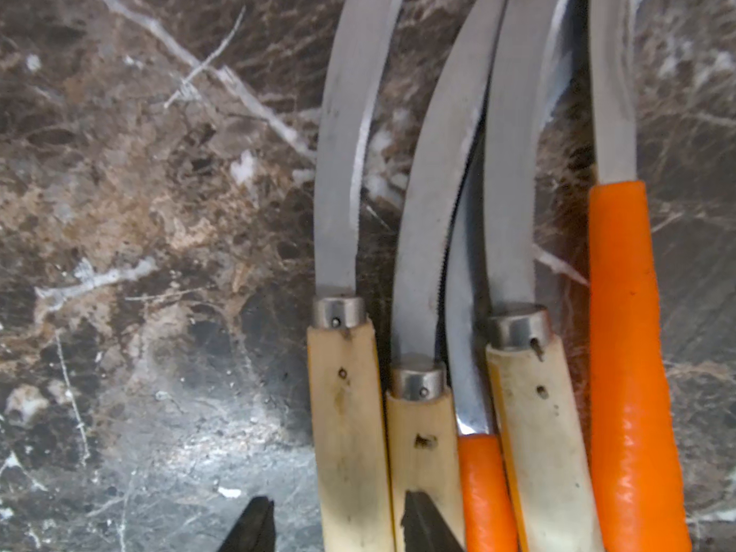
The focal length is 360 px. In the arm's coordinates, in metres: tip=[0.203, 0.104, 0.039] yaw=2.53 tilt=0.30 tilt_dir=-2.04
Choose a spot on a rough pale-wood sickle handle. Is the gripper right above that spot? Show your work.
Rough pale-wood sickle handle: at (343, 349)
Spot straight below the gripper: (343, 497)
Offset right in the image ≈ 0.000 m
Offset up in the image ≈ 0.039 m
Image right, in the arm's axes = (cos(yaw), sin(yaw)) = (cos(2.53), sin(2.53)) = (-0.819, 0.574)
Image up, in the arm's axes = (-sin(yaw), cos(yaw)) = (-0.574, -0.819)
Move = offset right · image right + offset up · image up = 0.000 · (-0.819, 0.574) + 0.039 · (-0.574, -0.819) = (-0.022, -0.032) m
Target = tip + move = (0.203, 0.104) + (-0.022, -0.032) = (0.181, 0.072) m
Length of the move = √((-0.022)² + (-0.032)²) = 0.039 m
Lined up (within 0.02 m)? 0.039 ≥ 0.02, so no
